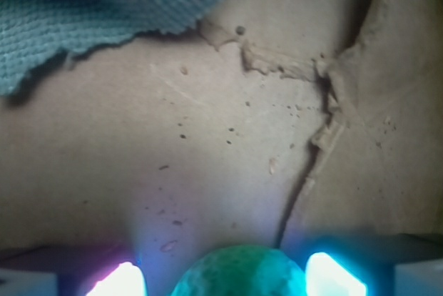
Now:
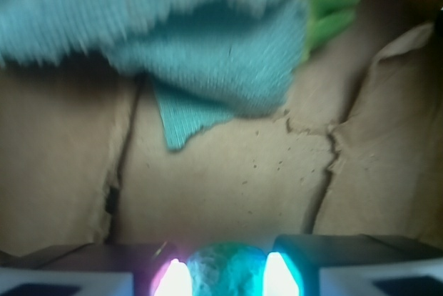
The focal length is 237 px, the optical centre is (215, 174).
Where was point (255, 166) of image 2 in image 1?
[182, 136]
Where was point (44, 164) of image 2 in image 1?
out of view
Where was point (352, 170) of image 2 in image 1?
[356, 145]
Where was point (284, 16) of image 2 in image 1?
out of view
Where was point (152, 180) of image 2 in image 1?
out of view
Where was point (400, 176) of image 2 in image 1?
[426, 156]
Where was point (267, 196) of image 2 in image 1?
[205, 195]
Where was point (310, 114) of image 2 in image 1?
[285, 39]
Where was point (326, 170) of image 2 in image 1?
[311, 144]
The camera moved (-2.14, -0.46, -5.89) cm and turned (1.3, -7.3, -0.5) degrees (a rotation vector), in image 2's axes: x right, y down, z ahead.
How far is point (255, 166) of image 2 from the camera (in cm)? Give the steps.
In image 1: (182, 136)
Lens distortion: small
With the camera's turn undone = (182, 136) rotated by (-1.3, 7.3, 0.5) degrees = (213, 142)
Parallax in x = 213 - 255 = -42 px
Pixels from centre = 213 - 215 = -2 px
Depth = (focal length * move right - pixels from centre * move ahead) / parallax = (237 * (-2.14) - (-2) * (-5.89)) / (-42) = (-507.18 - 11.78) / (-42) = -518.96 / (-42) = 12.4 cm
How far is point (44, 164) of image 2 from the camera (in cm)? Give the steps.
In image 1: out of view, so can't triangulate
Depth by eye ~ 11.0 cm
